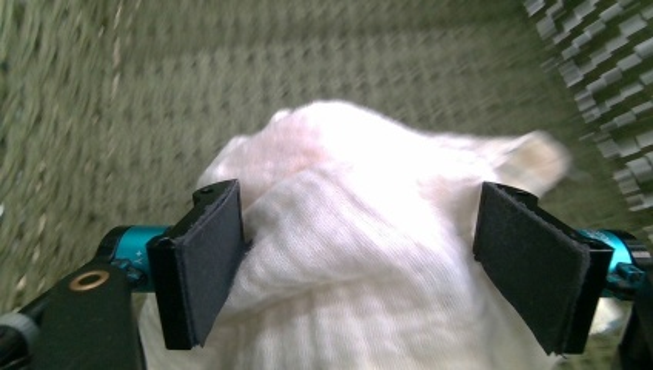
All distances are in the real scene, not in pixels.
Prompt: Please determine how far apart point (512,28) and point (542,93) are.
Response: Approximately 4.8 centimeters.

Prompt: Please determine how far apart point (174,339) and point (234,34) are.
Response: Approximately 17.0 centimeters.

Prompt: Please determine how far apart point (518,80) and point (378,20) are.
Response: Approximately 8.7 centimeters.

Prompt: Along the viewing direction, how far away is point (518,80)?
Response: 18.8 centimeters.

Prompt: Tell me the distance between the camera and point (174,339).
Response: Estimated at 6.8 centimeters.

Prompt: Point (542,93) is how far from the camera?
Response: It's 18.5 centimeters away.

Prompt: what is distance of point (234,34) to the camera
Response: Somewhere near 18.9 centimeters.

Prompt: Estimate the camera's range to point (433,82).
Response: Its depth is about 18.5 centimeters.

